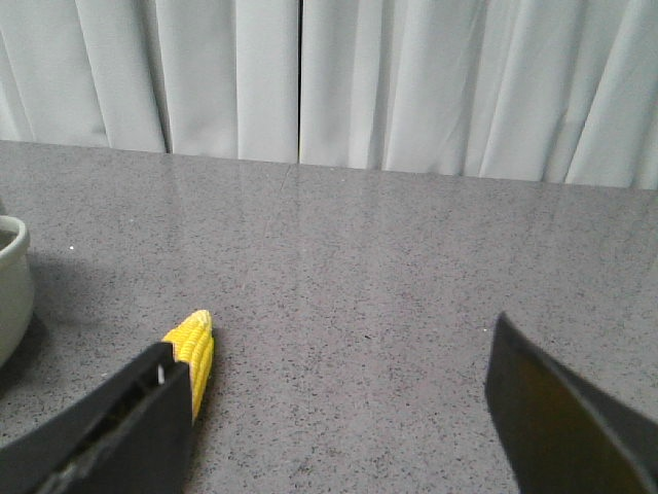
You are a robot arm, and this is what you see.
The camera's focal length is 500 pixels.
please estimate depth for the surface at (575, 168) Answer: That's 28.7 inches.
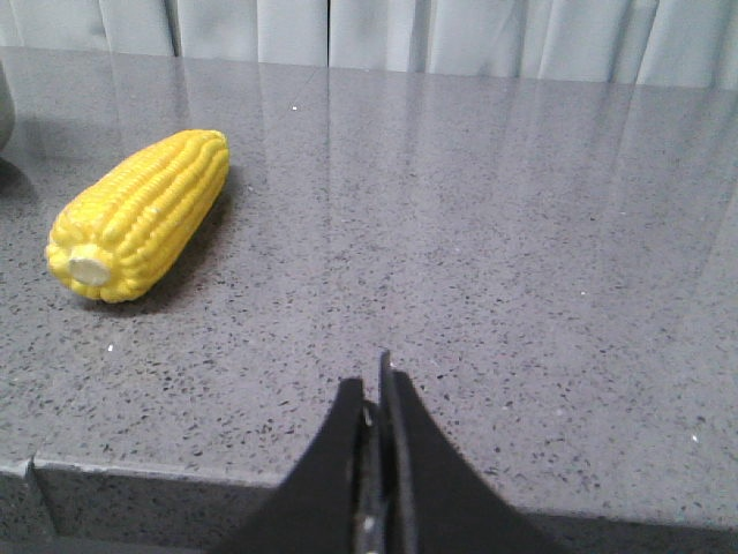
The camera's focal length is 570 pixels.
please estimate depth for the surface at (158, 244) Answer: That's 10.0 inches.
